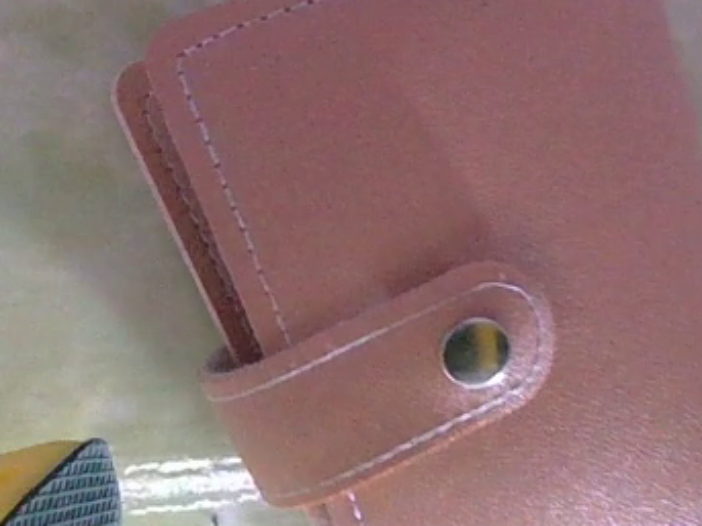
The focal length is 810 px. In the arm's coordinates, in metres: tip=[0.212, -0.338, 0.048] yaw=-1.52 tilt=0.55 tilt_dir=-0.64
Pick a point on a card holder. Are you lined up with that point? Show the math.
Card holder: pixel (447, 287)
Going straight down, the gripper lands at: (384, 402)
Error right in the image ≈ 0.009 m
Error up in the image ≈ 0.016 m
Image right, in the arm's axes = (cos(yaw), sin(yaw)) = (cos(-1.52), sin(-1.52)) = (0.051, -0.999)
Image up, in the arm's axes = (-sin(yaw), cos(yaw)) = (0.999, 0.051)
Move = error right · image right + error up · image up = 0.009 · (0.051, -0.999) + 0.016 · (0.999, 0.051) = (0.016, -0.008) m
New position = tip + move = (0.212, -0.338) + (0.016, -0.008) = (0.228, -0.346) m
Length of the move = √(0.016² + (-0.008)²) = 0.018 m
Lined up (within 0.02 m)? 0.018 < 0.02, so yes
